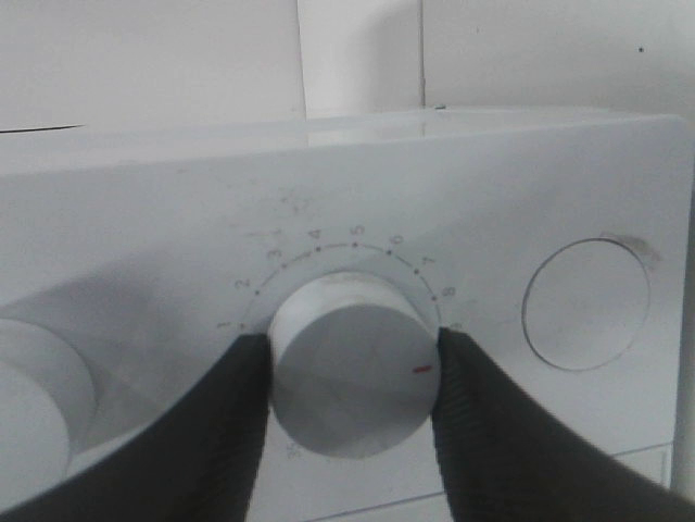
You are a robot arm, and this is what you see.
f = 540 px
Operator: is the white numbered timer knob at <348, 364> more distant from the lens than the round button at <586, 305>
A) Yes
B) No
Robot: B)
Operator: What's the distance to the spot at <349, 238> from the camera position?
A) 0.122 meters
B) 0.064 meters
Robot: A)
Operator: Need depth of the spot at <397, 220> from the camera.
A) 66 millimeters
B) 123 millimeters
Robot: B)
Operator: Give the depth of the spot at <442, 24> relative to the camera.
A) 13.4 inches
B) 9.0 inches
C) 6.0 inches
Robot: A)
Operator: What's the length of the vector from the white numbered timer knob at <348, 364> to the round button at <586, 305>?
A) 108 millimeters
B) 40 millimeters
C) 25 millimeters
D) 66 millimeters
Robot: D)
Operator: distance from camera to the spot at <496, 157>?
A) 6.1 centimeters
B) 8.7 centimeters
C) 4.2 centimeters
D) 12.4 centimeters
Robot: D)
